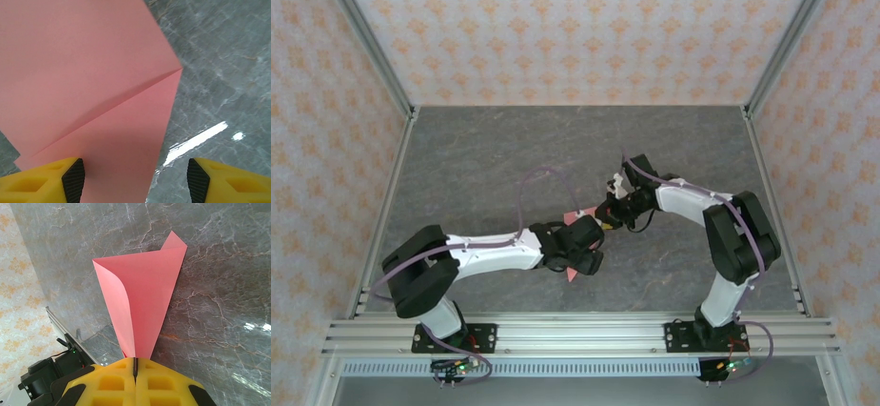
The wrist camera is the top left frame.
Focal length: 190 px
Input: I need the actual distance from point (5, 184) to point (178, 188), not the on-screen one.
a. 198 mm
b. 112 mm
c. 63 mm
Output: b.
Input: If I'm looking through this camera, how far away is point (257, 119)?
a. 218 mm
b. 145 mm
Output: b.
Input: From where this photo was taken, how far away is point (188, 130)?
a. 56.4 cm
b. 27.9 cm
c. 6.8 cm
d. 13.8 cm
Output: d.
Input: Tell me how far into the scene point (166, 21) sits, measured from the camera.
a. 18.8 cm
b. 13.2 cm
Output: b.
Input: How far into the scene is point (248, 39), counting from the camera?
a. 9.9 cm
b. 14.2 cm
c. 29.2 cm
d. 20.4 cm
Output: b.
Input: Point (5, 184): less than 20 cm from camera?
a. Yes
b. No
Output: a.
